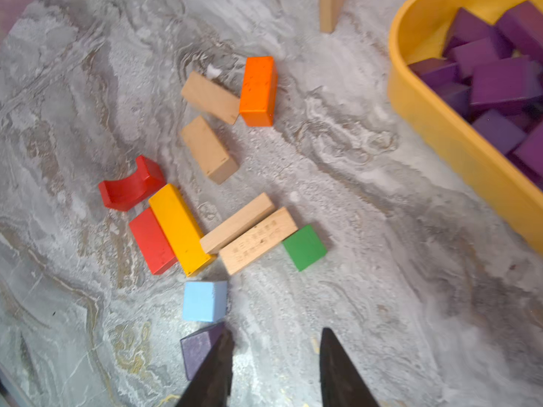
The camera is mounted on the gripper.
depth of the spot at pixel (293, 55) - 28.3 cm
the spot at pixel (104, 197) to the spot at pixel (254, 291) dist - 18.0 cm
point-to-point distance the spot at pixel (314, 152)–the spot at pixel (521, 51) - 19.4 cm
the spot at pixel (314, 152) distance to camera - 25.5 cm
